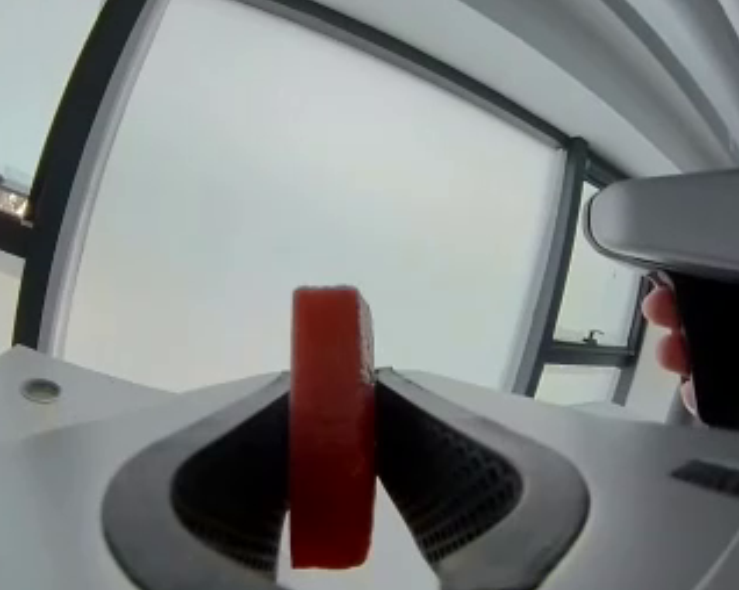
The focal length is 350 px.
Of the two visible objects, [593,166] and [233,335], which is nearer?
[233,335]

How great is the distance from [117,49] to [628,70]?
164.9 centimetres

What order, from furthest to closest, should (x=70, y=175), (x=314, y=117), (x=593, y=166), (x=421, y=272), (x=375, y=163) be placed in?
(x=593, y=166) > (x=421, y=272) > (x=375, y=163) > (x=314, y=117) > (x=70, y=175)

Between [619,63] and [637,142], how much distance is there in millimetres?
319

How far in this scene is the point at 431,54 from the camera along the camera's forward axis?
0.921 metres

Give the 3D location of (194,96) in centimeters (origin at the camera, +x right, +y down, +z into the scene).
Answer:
(-46.7, -51.0, 75.4)

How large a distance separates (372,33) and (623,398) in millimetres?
2168

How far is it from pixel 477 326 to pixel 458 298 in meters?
0.151

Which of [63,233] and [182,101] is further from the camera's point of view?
[182,101]

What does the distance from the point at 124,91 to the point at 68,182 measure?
0.912 feet

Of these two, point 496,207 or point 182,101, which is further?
point 496,207

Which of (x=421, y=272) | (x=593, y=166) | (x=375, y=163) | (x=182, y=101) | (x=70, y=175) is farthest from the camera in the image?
(x=593, y=166)

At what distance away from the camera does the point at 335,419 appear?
3.17 inches

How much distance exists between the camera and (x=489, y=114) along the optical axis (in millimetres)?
1138

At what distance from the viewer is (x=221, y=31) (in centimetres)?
72.8

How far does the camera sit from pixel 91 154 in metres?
0.655

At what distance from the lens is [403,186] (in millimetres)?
1065

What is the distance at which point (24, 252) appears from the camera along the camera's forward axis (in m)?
0.624

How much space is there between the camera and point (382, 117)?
0.981m

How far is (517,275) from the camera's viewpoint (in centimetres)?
135.0

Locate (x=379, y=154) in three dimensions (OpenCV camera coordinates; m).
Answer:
(0.037, -0.424, 1.007)

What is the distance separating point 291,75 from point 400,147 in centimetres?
40.6

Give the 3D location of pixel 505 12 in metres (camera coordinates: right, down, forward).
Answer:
(0.384, -0.715, 0.704)
